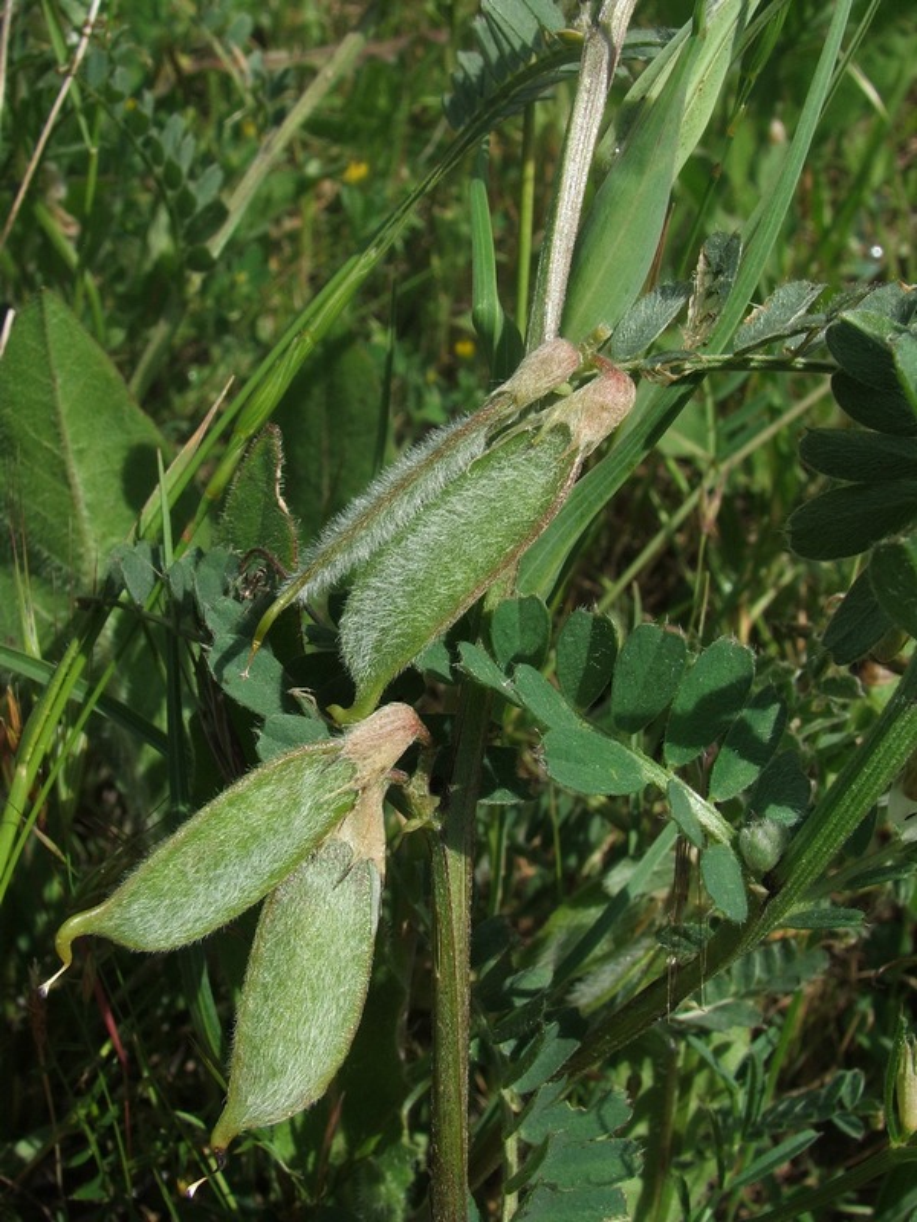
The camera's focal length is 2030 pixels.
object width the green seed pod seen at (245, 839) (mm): 9
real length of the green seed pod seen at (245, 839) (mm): 40
